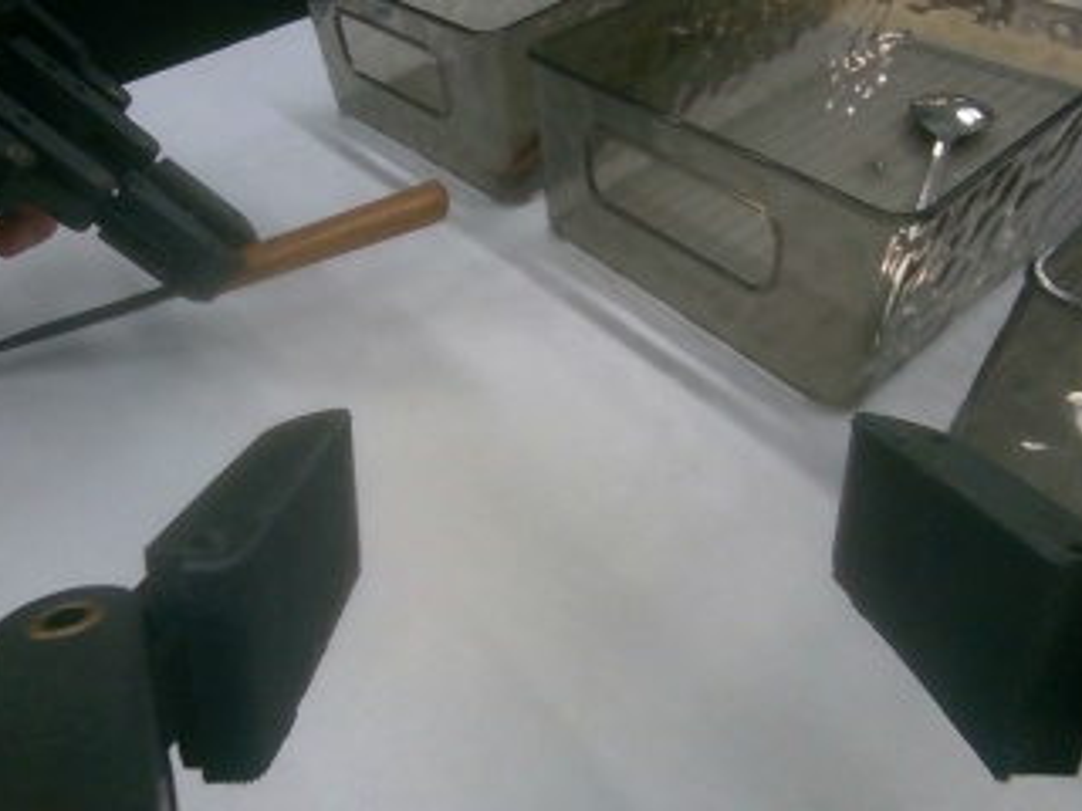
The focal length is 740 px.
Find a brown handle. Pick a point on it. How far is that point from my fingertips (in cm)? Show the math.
Where the fingertips would meet: pixel (588, 448), depth ≈ 11.2 cm
Brown handle: pixel (407, 211), depth ≈ 24.4 cm
Forward = object depth − fingertip depth = 24.4 − 11.2 = 13.2 cm
Right of the fingertips ≈ -5.0 cm
Down from the fingertips ≈ -7.1 cm
Total distance = √(forward² + right² + down²) = √(13.2² + (-5.0)² + (-7.1)²) = 15.8 cm
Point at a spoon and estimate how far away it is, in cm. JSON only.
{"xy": [951, 113], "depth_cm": 33.4}
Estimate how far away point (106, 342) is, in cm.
29.3
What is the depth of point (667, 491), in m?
0.225
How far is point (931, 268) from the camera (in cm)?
20.6
